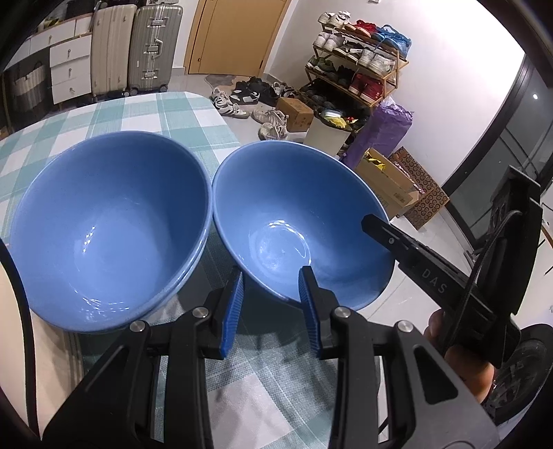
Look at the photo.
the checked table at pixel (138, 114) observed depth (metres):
0.37
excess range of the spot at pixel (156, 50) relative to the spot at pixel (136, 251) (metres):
0.98
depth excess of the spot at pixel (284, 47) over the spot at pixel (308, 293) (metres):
2.18
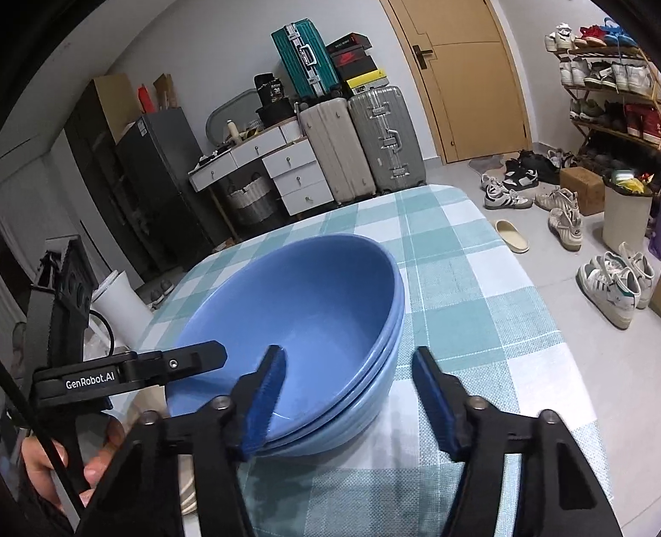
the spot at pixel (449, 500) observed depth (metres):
0.11
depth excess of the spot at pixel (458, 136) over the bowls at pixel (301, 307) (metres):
1.92
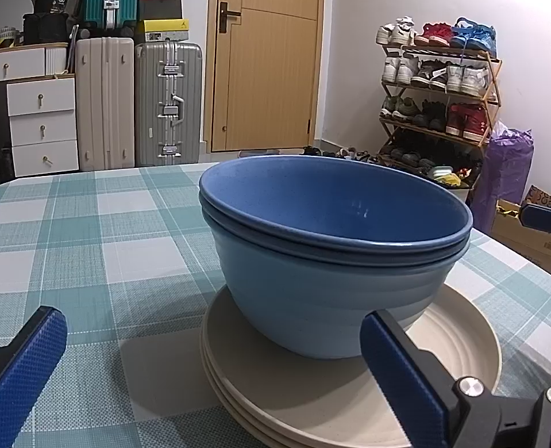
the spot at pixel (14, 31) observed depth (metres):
1.49
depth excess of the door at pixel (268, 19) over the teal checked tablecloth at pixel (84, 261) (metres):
2.36
